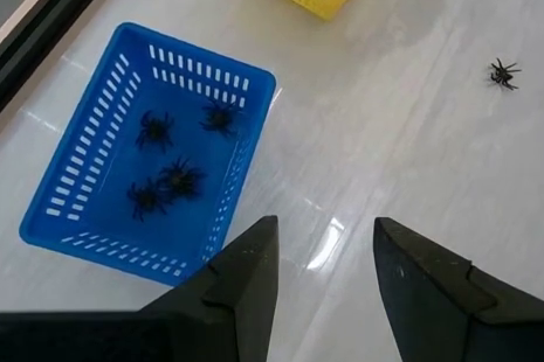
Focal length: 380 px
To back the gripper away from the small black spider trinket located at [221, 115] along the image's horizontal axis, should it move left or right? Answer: right
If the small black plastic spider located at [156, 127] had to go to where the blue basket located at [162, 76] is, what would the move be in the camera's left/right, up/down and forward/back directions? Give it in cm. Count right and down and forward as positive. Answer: 0.5, -4.0, -0.2
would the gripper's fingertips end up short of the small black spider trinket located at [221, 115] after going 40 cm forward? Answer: no
